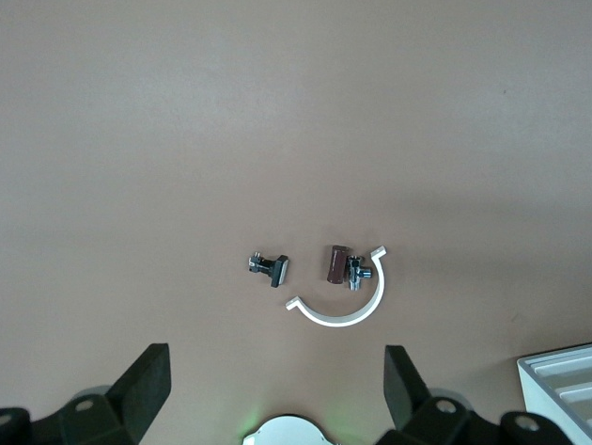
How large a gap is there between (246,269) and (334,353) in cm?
22.6

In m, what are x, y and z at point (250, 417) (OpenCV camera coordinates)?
(-0.091, 0.388, 0.717)

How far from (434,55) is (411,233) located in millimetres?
280

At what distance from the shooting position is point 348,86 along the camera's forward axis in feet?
1.872

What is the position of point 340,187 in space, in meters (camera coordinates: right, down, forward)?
(0.074, -0.058, 0.606)

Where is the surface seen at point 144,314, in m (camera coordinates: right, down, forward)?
(-0.286, 0.173, 0.683)

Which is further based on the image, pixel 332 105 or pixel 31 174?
pixel 31 174

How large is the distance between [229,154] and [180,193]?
109 millimetres

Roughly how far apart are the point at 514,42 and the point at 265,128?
0.398 meters

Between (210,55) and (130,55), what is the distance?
0.130 m

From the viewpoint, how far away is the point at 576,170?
574 millimetres

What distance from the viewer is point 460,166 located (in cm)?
58.5

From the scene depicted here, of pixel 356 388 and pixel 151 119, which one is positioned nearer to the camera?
pixel 151 119

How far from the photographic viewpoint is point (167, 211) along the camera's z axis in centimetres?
63.6

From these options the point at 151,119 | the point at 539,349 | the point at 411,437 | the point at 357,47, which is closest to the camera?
the point at 411,437

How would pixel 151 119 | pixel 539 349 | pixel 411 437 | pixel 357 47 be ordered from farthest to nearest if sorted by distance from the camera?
pixel 539 349 > pixel 151 119 > pixel 357 47 > pixel 411 437

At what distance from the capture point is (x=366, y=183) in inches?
23.70

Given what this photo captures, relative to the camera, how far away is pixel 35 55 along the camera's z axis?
23.38 inches

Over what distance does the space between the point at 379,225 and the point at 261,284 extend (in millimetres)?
232

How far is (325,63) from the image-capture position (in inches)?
22.28

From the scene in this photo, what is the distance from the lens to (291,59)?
0.568 meters

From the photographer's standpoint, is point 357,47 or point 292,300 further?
point 292,300

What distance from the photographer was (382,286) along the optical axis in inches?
24.28
